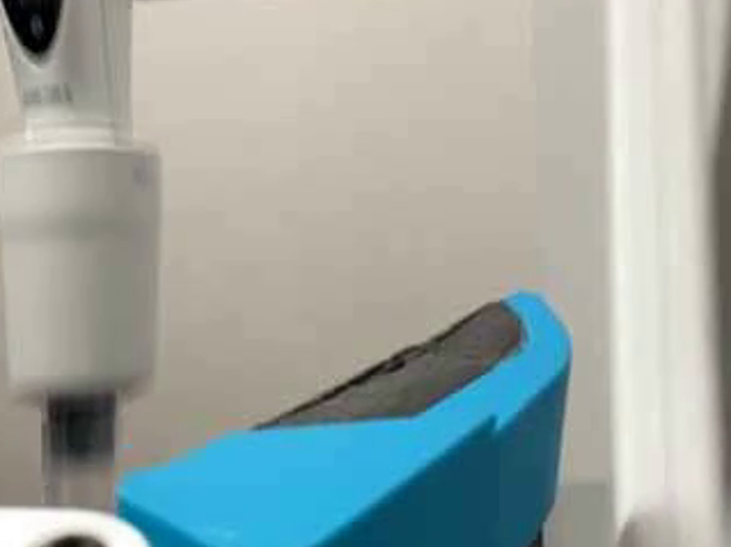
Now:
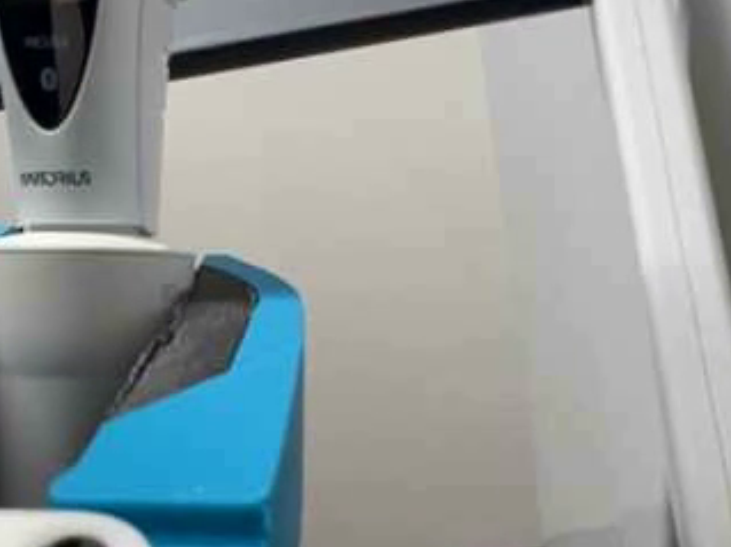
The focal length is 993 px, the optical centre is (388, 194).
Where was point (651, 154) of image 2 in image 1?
[644, 155]
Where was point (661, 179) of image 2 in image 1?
[651, 188]
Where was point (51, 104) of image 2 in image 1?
moved
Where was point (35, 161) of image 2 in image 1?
moved
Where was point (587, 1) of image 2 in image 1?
out of view
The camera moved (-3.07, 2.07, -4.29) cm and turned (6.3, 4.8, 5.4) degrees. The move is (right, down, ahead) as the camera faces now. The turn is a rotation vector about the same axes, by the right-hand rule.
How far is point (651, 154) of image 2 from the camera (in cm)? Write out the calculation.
Same point in image 1: (644, 155)
Lens distortion: small
Corrected for the turn = (644, 155) rotated by (-6.3, -4.8, -5.4) degrees = (558, 244)
Shift in x = 558 − 651 = -93 px
Pixels from centre = 558 − 388 = 170 px
Depth = (focal length × move right − pixels from centre × move ahead) ÷ shift = (993 × (-3.07) − 170 × (-4.29)) ÷ (-93) = (-3048.51 − (-729.3)) ÷ (-93) = -2319.21 ÷ (-93) = 24.9 cm
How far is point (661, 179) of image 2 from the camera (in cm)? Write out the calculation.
Same point in image 1: (651, 188)
Lens distortion: small
Corrected for the turn = (651, 188) rotated by (-6.3, -4.8, -5.4) degrees = (568, 276)
Shift in y = 276 − 179 = 97 px
Pixels from centre = 276 − 194 = 82 px
Depth = (focal length × move down − pixels from centre × move ahead) ÷ shift = (993 × 2.07 − 82 × (-4.29)) ÷ 97 = (2055.51 − (-351.78)) ÷ 97 = 2407.29 ÷ 97 = 24.8 cm
